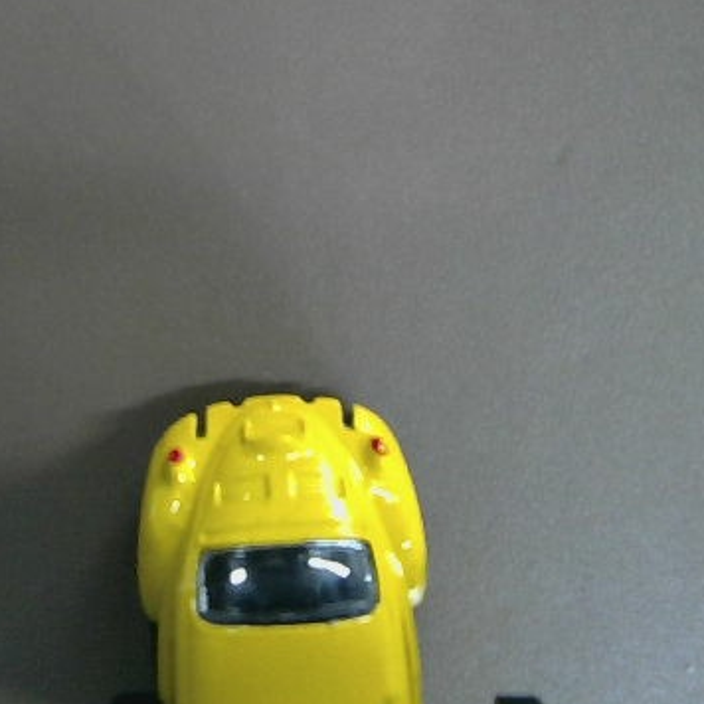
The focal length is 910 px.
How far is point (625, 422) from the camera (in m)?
0.17
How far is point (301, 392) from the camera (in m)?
0.16
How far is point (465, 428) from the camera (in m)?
0.17
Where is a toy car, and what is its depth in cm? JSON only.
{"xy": [279, 532], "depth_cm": 13.8}
